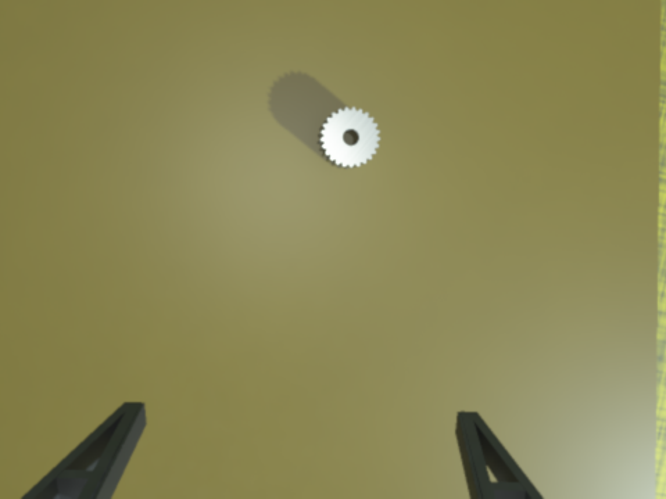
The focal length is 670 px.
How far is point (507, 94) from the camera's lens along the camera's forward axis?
1.067 feet

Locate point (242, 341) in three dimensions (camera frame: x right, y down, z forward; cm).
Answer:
(-4.3, 4.4, 31.7)

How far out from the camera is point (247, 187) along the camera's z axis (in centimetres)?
31.3

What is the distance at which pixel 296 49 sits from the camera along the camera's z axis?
1.020ft

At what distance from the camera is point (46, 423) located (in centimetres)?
30.9

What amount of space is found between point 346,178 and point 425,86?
2.30 inches

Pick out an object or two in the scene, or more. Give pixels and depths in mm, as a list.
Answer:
- gear (358, 133): 300 mm

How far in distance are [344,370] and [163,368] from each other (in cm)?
8.6

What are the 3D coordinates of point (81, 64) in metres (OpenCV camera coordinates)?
(-0.112, -0.082, 0.299)

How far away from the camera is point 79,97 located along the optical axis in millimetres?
300

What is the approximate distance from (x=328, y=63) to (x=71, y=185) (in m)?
0.130

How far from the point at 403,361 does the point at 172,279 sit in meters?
0.117

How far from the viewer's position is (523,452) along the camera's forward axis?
0.340 m

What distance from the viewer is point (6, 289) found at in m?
0.302

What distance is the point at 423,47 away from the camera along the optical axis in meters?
0.318
